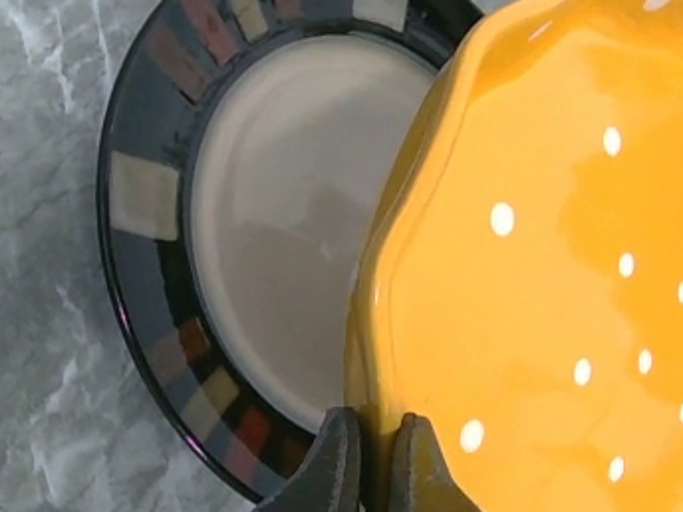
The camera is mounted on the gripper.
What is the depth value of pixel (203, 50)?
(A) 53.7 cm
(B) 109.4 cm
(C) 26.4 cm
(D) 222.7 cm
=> C
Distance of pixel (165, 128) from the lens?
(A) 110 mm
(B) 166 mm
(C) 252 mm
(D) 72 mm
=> C
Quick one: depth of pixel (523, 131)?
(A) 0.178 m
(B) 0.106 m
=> A
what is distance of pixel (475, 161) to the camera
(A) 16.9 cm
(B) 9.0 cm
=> A
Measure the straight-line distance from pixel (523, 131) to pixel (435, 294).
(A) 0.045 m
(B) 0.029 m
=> A
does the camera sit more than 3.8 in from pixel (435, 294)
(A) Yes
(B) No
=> A
